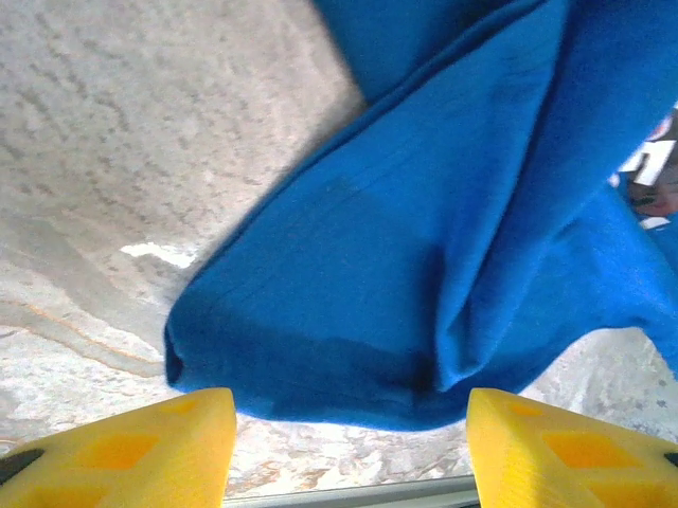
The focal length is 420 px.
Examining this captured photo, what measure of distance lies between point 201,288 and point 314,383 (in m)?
0.066

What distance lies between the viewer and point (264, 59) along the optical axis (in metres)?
0.100

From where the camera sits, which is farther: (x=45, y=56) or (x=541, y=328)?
(x=541, y=328)

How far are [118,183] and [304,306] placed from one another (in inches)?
2.92

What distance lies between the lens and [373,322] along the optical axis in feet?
0.565

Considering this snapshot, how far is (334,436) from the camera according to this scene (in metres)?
0.213

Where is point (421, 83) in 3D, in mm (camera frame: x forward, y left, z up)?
(117, -22, 49)

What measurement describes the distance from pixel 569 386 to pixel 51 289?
0.417 meters

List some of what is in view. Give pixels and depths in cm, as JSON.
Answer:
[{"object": "blue fabric", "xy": [423, 265], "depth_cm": 16.6}]

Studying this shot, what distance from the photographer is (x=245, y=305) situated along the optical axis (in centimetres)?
13.6

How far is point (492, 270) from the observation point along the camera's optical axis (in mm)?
154

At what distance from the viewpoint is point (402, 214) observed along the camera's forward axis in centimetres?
14.7

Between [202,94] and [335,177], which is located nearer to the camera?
[202,94]

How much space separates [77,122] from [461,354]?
14.9cm

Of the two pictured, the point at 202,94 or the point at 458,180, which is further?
the point at 458,180

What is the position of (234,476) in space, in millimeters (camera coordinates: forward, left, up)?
(187, 50, -101)

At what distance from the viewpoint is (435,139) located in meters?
0.132

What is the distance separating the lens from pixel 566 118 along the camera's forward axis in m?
0.134
